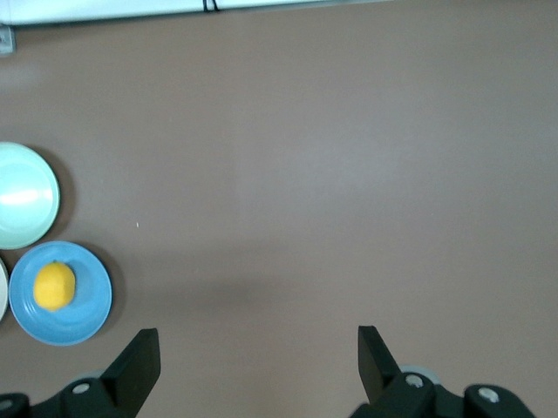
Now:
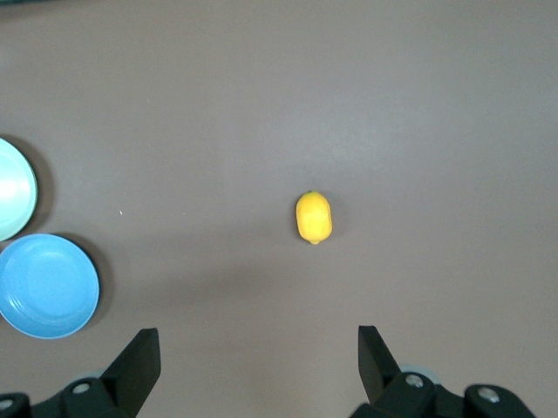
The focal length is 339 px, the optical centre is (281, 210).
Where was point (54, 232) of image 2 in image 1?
[72, 241]
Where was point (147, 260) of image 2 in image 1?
[160, 272]
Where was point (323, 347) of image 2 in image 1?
[328, 364]
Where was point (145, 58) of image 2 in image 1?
[169, 80]
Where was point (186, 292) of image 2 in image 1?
[196, 304]
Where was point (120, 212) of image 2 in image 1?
[137, 224]
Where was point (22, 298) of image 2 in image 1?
[36, 303]
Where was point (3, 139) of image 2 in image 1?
[30, 149]
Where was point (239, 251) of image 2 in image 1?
[249, 266]
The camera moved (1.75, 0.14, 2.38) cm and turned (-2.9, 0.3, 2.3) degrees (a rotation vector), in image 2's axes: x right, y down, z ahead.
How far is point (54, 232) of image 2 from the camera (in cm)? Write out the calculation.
Match in image 1: (72, 241)
Lens distortion: small
Without the rotation = (72, 241) rotated by (2.9, -0.3, -2.3) degrees = (71, 232)
Disparity in x = 71 - 54 = 17 px
Pixels from centre = 71 - 281 = -210 px
Depth = (focal length * move right - pixels from centre * move ahead) / disparity = (339 * 1.75 - (-210) * 2.38) / 17 = (593.25 - (-499.8)) / 17 = 1093.05 / 17 = 64.3 cm
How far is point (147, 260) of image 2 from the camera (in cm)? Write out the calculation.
Match in image 1: (160, 272)
Lens distortion: small
Without the rotation = (160, 272) rotated by (2.9, -0.3, -2.3) degrees = (161, 259)
Disparity in x = 161 - 147 = 14 px
Pixels from centre = 161 - 281 = -120 px
Depth = (focal length * move right - pixels from centre * move ahead) / disparity = (339 * 1.75 - (-120) * 2.38) / 14 = (593.25 - (-285.6)) / 14 = 878.85 / 14 = 62.8 cm
